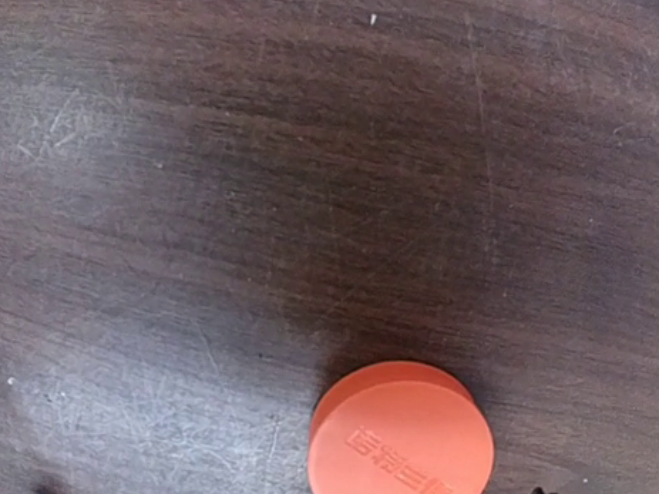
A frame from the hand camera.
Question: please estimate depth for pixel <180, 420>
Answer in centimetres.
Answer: 13.7 cm, roughly.

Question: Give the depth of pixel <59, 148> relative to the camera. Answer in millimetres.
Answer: I'd estimate 129 mm.

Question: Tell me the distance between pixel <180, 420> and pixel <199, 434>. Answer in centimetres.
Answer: Somewhere around 0.7 cm.

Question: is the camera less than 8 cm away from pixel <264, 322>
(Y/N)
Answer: N

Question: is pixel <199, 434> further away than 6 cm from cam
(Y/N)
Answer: Y

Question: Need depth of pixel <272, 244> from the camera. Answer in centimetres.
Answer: Its depth is about 13.1 cm.

